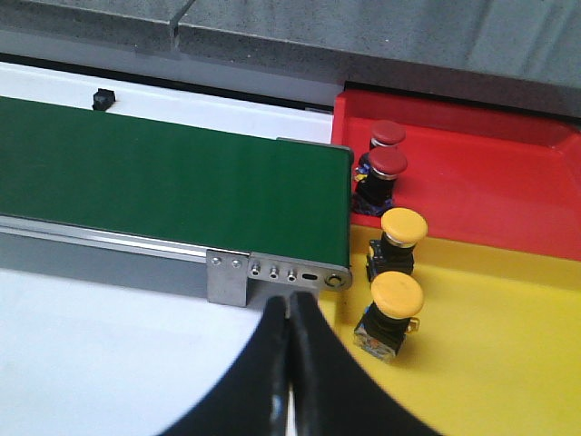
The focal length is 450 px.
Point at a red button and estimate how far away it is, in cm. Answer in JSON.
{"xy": [388, 132], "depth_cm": 46.1}
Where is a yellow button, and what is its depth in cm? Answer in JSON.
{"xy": [398, 295], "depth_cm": 31.8}
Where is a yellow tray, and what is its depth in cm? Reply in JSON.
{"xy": [488, 367], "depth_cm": 36.5}
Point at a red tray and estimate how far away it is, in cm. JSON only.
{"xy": [491, 176], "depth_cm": 54.7}
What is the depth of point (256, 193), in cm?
38.9
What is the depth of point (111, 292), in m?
0.39
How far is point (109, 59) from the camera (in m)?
0.61
